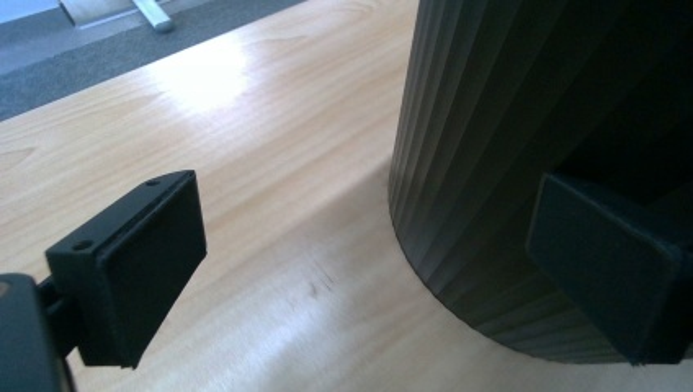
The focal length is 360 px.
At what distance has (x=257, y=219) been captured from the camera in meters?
0.23

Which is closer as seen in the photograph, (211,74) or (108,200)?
(108,200)

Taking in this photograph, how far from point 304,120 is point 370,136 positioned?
5.2 centimetres

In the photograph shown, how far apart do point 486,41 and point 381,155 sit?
0.563 ft

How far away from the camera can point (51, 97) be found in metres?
1.10

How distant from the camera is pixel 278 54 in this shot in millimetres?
311

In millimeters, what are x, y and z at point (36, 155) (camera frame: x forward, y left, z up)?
(242, 213, 28)

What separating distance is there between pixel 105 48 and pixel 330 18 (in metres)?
1.27

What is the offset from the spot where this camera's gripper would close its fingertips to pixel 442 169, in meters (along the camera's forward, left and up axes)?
(0.039, -0.035, 0.007)

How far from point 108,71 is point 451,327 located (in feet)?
4.56

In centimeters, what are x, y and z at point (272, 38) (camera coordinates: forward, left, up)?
(32.3, 6.8, 14.4)

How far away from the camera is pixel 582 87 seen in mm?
75

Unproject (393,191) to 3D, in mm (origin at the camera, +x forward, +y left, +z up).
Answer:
(217, -28, 3)

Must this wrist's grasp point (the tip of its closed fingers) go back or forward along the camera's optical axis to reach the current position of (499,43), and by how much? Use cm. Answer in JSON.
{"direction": "back", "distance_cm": 2.3}

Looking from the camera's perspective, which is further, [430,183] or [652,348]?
[430,183]

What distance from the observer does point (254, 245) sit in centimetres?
21.7

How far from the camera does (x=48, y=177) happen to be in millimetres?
234

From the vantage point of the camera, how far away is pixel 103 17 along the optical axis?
4.336 ft

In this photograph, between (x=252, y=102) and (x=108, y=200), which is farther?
(x=252, y=102)

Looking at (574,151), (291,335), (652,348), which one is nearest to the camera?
(652,348)

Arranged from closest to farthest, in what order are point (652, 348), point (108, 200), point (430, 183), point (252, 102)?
point (652, 348)
point (430, 183)
point (108, 200)
point (252, 102)

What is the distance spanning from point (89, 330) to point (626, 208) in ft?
0.34

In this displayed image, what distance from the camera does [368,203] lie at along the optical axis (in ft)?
0.78

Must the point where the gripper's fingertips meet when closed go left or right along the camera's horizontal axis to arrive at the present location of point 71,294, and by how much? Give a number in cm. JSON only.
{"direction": "left", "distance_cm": 5.2}

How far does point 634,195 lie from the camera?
0.08 metres

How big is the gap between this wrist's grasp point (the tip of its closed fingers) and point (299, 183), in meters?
0.14

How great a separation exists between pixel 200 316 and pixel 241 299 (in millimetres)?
23
